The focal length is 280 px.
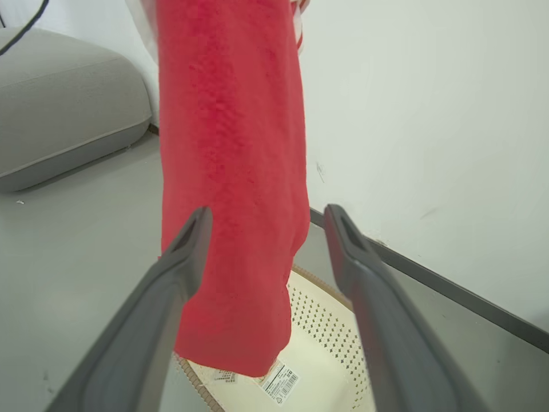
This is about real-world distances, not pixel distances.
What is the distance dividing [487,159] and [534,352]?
1.245 feet

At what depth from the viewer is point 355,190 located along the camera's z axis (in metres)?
0.651

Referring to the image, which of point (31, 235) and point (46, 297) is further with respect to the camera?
point (31, 235)

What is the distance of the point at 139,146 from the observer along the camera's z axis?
39.46 inches

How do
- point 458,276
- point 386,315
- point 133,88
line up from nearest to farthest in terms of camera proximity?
1. point 386,315
2. point 458,276
3. point 133,88

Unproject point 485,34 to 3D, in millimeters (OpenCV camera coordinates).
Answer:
(286, -233, 384)

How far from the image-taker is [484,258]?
0.521m

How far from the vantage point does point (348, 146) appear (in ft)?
2.015

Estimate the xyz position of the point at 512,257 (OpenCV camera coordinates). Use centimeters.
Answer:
(39.9, 8.7, 48.8)

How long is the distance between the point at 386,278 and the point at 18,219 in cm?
94.3

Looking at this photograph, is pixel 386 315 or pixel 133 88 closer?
pixel 386 315

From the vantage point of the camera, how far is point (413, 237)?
60.3cm

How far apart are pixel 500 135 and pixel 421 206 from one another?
0.177 meters

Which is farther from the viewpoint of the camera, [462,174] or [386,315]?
[462,174]

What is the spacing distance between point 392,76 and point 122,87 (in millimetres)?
753

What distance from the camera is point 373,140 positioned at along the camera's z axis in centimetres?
56.9

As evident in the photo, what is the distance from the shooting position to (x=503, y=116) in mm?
413

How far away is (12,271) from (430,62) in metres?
0.903

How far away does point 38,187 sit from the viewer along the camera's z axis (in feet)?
2.582

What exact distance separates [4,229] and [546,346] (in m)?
1.209

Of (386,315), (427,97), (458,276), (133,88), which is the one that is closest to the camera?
(386,315)

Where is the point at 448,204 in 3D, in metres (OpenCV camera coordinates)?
(0.312, -0.003, 0.524)

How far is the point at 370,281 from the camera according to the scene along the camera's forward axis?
0.236 feet
